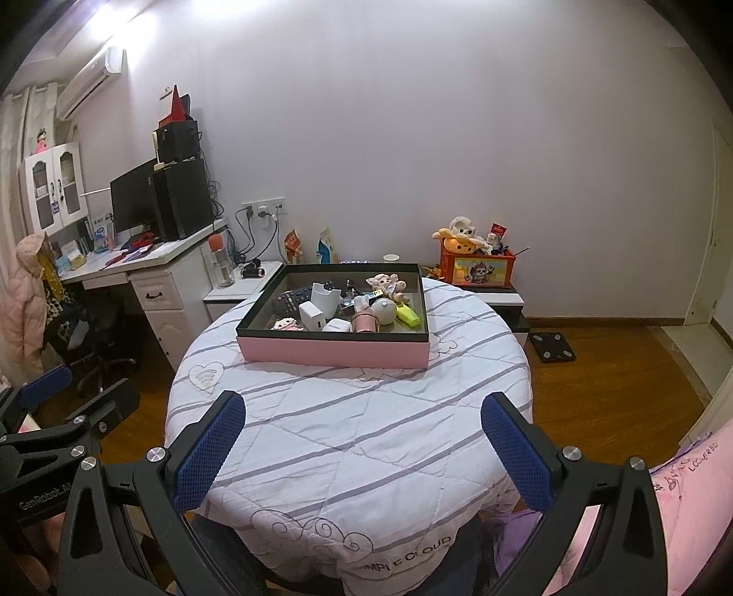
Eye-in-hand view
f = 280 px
### Find the depth of the spot at x=466, y=96. Measure in mm. Leave out the unit.
942

### How far does the spot at x=446, y=529 lie from the point of view of this shot, in mm? Leave out the unit.
208

### Guess how far the spot at x=195, y=136 is from the lens. Measure in mm. Leave out the unit.
1033

